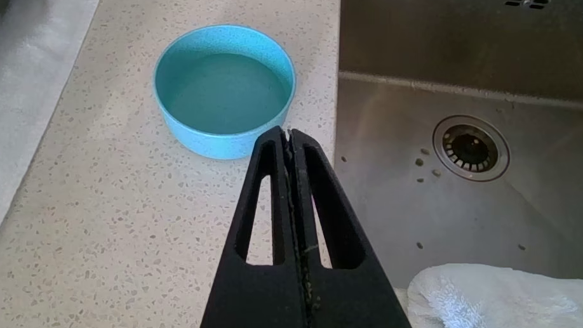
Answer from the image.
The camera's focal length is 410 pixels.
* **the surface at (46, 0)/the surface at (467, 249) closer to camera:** the surface at (46, 0)
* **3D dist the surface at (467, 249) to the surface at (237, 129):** 319 mm
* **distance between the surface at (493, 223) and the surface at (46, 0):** 561 mm
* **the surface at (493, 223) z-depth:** 521 mm
